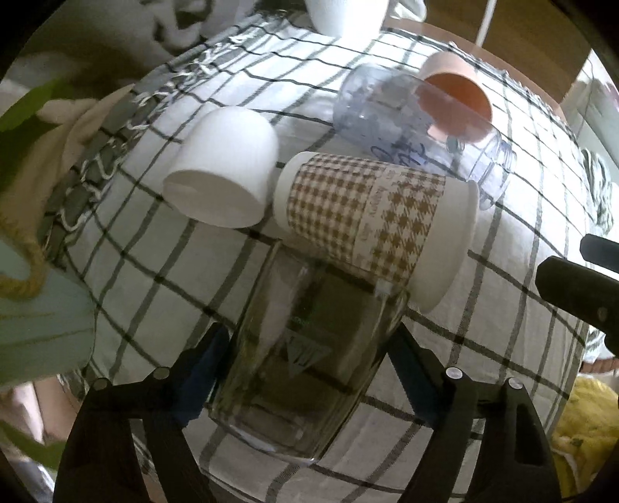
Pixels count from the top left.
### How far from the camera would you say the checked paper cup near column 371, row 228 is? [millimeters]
About 94 millimeters.

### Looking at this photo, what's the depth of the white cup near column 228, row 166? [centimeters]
I'd estimate 10.8 centimeters.

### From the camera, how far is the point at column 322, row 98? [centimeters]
Around 19.2 centimeters.

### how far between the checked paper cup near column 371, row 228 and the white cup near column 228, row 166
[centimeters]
Approximately 7.5 centimeters.

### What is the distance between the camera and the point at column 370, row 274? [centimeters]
10.6 centimeters from the camera.

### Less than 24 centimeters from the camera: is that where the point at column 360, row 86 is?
yes

